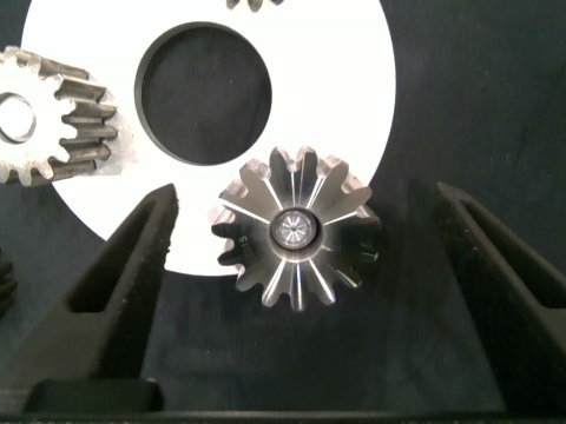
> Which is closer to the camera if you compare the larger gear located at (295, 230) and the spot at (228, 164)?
The larger gear located at (295, 230)
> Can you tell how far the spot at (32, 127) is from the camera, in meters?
0.117m
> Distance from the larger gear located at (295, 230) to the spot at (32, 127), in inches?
3.5in
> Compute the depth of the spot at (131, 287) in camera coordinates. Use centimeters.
8.4cm
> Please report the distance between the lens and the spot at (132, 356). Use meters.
0.082m
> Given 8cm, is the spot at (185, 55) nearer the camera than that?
No
